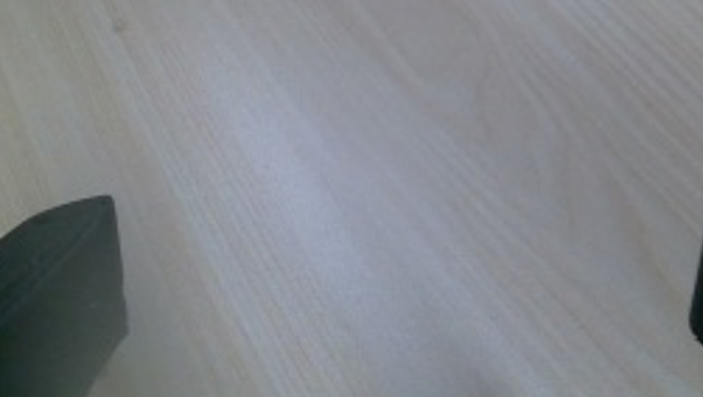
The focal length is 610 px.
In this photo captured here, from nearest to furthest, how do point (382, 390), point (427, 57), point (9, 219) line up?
point (382, 390)
point (9, 219)
point (427, 57)

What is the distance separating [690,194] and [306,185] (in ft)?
0.389

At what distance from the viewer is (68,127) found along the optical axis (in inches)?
7.86

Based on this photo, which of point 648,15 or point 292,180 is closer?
point 292,180

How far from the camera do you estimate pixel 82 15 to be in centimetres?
22.1

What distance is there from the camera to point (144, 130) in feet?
0.652

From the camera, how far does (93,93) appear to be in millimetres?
205

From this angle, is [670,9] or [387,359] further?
[670,9]

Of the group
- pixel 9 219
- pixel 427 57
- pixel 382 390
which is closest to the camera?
pixel 382 390

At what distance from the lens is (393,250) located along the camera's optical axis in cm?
18.0

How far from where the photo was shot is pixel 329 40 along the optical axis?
0.215m

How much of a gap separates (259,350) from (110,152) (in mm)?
82

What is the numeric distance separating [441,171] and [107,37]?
128 mm

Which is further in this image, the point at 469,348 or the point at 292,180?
the point at 292,180

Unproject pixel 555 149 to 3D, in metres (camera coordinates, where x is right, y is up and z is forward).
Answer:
(0.065, 0.016, 0.194)

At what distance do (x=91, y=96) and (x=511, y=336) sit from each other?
6.11 inches

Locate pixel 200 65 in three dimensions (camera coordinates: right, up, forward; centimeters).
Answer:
(-5.3, 4.6, 21.0)

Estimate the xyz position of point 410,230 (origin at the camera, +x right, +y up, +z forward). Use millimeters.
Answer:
(18, -9, 182)

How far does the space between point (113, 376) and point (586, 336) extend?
12.9 centimetres

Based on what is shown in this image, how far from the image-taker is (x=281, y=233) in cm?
18.2

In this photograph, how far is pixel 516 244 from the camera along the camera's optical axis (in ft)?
0.591

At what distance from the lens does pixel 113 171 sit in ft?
0.629

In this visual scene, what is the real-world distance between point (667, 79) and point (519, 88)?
0.169 ft
